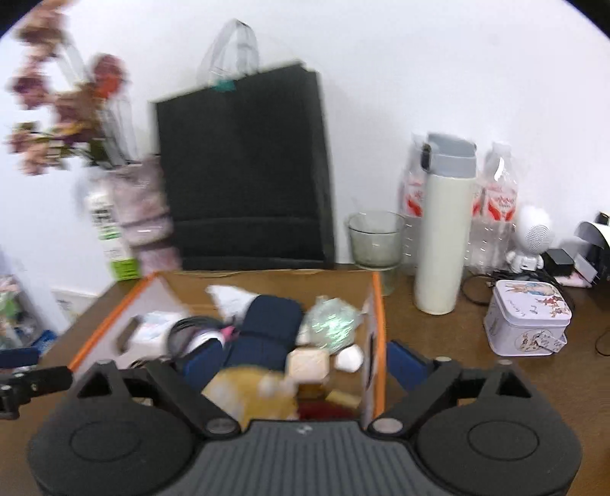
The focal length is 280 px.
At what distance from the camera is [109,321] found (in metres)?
0.298

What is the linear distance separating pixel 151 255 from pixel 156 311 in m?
0.166

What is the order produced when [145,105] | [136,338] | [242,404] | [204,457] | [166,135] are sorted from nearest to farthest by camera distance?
[204,457]
[242,404]
[136,338]
[166,135]
[145,105]

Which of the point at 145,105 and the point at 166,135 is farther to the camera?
the point at 145,105

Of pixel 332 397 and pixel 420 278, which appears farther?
pixel 420 278

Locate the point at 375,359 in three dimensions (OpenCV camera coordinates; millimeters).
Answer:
(60, 75, 238)

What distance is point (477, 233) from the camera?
38.7 cm

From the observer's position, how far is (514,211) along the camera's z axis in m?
0.346

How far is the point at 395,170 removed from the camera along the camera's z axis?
410 millimetres

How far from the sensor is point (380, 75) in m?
0.333

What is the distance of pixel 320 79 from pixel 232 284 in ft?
1.089

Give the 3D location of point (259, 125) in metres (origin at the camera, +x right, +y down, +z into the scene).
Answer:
(-0.059, -0.184, 0.317)

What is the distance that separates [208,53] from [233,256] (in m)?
0.356

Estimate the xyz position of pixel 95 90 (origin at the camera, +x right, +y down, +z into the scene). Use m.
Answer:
(-0.289, -0.249, 0.243)

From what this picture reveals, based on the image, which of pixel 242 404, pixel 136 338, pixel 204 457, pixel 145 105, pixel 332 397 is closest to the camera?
pixel 204 457

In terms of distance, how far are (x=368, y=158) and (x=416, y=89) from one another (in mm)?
138

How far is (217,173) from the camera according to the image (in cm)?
36.4

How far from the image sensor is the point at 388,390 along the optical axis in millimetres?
271

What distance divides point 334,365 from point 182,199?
320 mm

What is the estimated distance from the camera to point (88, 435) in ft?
0.133

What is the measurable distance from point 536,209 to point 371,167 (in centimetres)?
28.6

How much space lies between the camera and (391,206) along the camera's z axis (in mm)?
441

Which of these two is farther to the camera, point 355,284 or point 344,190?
point 344,190
